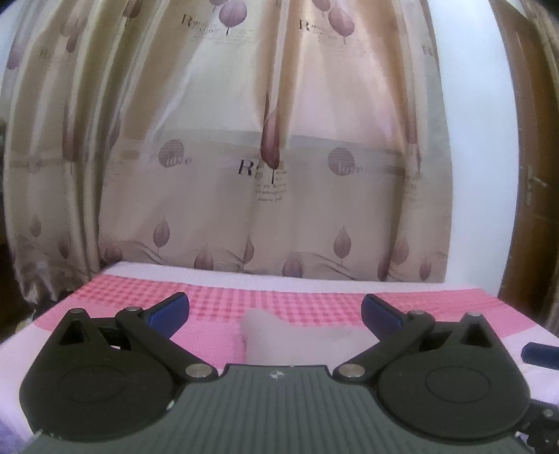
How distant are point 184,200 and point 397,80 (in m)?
0.702

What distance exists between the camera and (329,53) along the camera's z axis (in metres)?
0.633

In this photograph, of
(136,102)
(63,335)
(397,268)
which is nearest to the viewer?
(63,335)

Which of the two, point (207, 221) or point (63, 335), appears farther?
point (207, 221)

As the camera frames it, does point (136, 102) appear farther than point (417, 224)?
No

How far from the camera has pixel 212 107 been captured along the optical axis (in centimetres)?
63.8

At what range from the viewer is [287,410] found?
0.047 meters

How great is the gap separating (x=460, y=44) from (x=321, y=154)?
2.573 ft

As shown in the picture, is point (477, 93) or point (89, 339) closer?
point (89, 339)

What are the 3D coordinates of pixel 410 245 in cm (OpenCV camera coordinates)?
(40.1, 4.3, 69.8)

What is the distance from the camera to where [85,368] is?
0.049 metres

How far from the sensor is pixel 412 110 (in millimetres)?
593

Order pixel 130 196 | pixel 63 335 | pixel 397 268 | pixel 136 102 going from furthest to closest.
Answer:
pixel 397 268 > pixel 130 196 > pixel 136 102 > pixel 63 335

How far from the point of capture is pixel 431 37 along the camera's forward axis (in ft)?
1.924

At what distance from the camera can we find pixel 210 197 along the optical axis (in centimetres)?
69.1

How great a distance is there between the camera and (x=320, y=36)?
2.036 ft

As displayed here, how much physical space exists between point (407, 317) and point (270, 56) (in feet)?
2.436

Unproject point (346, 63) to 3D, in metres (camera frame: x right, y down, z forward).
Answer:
(0.210, -0.498, 0.638)

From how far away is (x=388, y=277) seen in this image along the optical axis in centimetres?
74.3

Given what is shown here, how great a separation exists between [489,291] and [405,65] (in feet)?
3.057

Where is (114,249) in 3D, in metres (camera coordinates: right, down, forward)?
(-0.477, 0.055, 0.665)

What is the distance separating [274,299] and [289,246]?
0.181 metres

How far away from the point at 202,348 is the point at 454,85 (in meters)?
1.050
